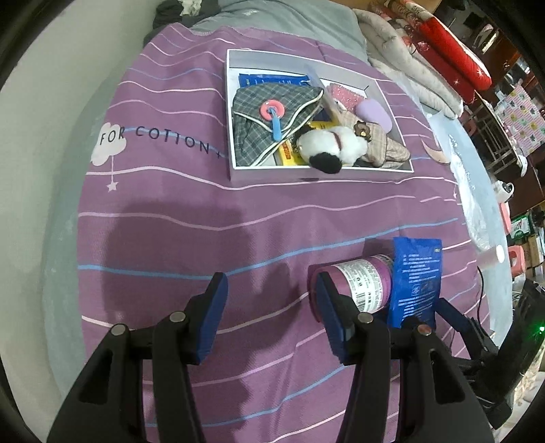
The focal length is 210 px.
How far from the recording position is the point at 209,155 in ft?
0.664

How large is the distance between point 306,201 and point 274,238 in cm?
5.7

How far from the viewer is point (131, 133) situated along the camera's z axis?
16.1cm

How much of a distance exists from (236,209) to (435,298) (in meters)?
0.248

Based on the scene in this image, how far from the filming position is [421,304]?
0.166 metres

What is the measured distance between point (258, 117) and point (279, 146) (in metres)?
0.041

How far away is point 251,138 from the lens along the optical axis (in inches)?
7.90

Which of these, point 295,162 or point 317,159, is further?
point 295,162

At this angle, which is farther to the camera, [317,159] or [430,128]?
[430,128]

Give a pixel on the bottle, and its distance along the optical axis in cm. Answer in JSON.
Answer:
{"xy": [360, 286], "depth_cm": 15.5}

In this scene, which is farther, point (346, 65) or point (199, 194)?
point (346, 65)

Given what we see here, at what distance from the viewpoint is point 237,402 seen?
4.94 inches

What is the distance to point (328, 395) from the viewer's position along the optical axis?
0.448 ft

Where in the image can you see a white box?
(231, 76)

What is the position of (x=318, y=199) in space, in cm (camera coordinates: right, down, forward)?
(5.4, -2.7, 22.6)

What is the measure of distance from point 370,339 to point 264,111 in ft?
0.685

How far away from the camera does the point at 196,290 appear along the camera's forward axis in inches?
6.03

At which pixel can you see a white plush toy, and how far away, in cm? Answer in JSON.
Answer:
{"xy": [330, 146], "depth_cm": 20.2}

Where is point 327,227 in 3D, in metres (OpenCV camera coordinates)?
(0.059, 0.003, 0.210)

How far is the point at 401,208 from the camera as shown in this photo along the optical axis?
0.239 metres
